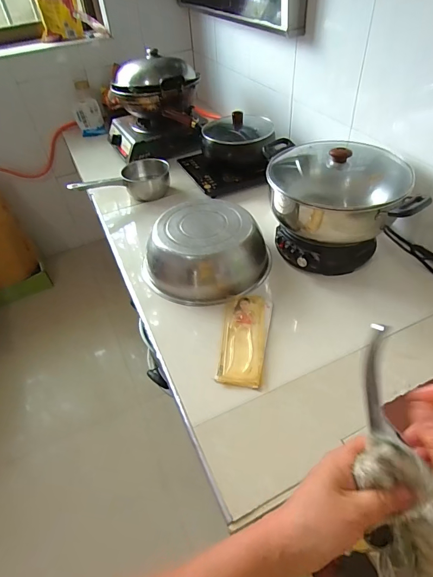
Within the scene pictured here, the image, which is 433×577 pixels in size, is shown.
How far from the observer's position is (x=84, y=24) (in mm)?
1566

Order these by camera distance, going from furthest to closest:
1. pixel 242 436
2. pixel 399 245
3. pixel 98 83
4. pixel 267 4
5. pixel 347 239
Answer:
pixel 267 4, pixel 98 83, pixel 399 245, pixel 347 239, pixel 242 436

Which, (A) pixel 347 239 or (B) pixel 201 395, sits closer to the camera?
(B) pixel 201 395

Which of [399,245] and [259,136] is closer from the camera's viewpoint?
[399,245]

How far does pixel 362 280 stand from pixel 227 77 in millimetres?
1157

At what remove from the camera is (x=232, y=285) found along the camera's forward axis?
94.7 centimetres

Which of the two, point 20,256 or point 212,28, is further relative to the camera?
point 20,256

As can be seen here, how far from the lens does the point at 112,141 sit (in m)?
1.461

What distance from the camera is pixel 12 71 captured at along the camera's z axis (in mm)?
1632

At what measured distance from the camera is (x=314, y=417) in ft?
2.317

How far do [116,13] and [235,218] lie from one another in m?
1.292

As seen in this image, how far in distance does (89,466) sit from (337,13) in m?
2.013

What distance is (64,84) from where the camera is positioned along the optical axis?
180.5 centimetres

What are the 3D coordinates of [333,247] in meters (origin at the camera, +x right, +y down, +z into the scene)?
(0.287, -0.100, 0.887)

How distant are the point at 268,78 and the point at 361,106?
739mm

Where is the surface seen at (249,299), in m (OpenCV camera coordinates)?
(0.082, 0.027, 0.889)

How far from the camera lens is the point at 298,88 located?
4.005 ft

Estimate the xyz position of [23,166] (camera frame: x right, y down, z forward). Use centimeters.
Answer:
(-95.5, -60.4, 179.4)

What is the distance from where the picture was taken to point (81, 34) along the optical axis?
1.589 meters

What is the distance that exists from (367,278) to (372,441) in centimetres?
81.5

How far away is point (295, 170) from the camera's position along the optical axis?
111.3 cm

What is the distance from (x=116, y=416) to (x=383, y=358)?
1427 millimetres

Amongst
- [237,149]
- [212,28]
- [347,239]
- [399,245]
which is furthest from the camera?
[212,28]
